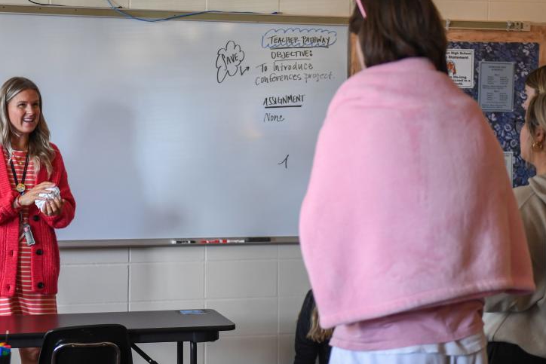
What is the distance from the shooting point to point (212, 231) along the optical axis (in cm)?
431

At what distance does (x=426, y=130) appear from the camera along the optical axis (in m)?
1.27

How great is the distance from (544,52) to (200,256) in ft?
7.77

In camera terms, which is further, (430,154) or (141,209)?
(141,209)

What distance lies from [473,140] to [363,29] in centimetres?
27

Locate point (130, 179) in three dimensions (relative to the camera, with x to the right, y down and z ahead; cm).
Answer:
(-77, -1, 420)

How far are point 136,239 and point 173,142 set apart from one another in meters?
0.56

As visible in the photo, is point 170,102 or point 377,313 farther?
point 170,102

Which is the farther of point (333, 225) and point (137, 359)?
point (137, 359)

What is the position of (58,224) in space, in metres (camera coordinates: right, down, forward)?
(-0.97, 0.19, 3.51)

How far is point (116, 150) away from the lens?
13.7 ft

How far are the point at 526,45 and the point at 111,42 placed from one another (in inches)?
95.5

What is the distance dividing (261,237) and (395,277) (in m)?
3.14

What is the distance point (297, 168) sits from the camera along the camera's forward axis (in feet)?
14.5

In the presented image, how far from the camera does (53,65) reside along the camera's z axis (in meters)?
4.09

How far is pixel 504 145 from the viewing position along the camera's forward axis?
184 inches

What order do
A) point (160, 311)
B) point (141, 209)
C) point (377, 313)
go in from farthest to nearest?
point (141, 209) > point (160, 311) > point (377, 313)

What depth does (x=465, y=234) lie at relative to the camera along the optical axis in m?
1.27

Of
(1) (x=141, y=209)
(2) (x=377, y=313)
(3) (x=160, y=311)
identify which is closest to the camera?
(2) (x=377, y=313)

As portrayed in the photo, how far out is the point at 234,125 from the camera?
433cm

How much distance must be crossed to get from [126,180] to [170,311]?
1.08 meters

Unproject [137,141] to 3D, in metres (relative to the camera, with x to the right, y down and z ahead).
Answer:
(-0.73, -0.22, 4.20)

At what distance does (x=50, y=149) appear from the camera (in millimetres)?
3578
